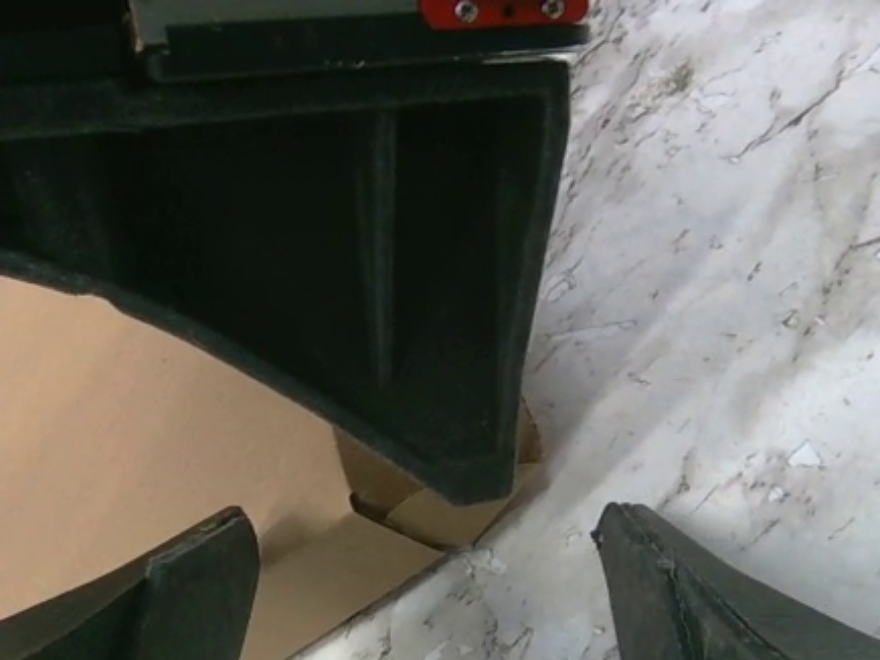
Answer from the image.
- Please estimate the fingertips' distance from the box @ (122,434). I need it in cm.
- 9.6 cm.
